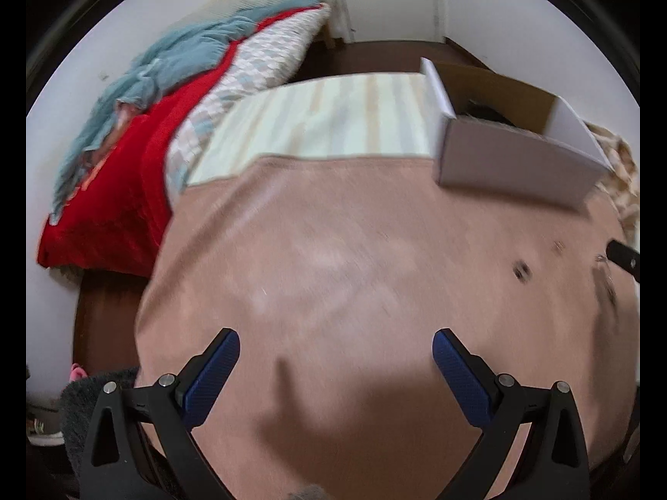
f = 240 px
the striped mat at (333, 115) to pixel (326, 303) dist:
8 inches
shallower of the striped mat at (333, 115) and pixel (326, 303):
Pixel (326, 303)
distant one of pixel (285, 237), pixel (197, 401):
Pixel (285, 237)
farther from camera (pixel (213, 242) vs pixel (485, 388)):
Pixel (213, 242)
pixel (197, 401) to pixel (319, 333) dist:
4 inches
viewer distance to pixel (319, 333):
6 inches
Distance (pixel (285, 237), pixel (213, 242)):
3 inches
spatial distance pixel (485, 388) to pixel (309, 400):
4 inches
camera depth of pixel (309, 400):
5 inches
